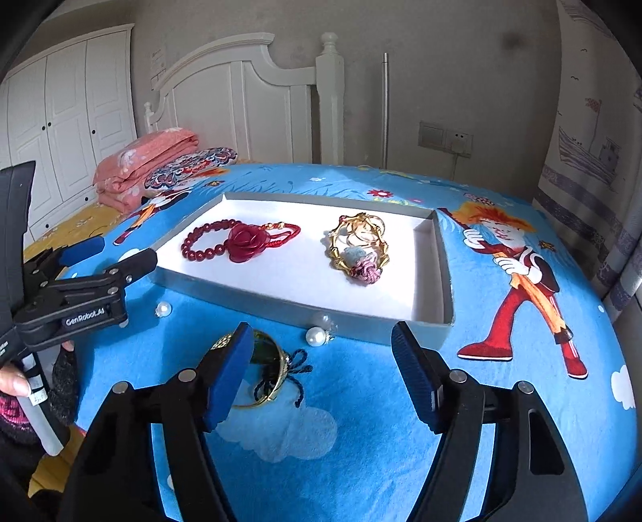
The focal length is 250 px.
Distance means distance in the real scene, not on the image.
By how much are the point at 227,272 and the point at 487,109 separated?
0.80 metres

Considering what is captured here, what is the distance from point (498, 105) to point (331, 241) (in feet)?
2.36

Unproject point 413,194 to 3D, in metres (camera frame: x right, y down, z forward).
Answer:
(0.151, -0.118, 0.383)

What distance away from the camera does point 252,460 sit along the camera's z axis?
104 mm

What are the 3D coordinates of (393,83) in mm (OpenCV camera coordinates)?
(224, -574, 606)

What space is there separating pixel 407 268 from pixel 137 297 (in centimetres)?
28.1

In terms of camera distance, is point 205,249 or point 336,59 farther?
point 336,59

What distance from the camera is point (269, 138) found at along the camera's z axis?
0.90 meters

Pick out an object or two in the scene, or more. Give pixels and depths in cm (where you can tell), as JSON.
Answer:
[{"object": "shallow grey tray", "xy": [280, 309], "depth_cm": 17.2}, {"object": "gold bangle", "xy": [273, 378]}, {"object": "red bead bracelet", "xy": [204, 245]}]

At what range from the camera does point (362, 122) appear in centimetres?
73.4

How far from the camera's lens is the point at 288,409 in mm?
132

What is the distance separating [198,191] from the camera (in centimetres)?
43.4

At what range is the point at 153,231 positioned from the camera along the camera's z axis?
325 millimetres

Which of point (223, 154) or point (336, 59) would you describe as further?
point (223, 154)

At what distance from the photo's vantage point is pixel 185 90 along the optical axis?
944mm

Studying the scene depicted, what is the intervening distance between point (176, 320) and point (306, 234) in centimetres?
16.7

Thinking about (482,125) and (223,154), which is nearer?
(482,125)

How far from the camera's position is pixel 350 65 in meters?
0.63
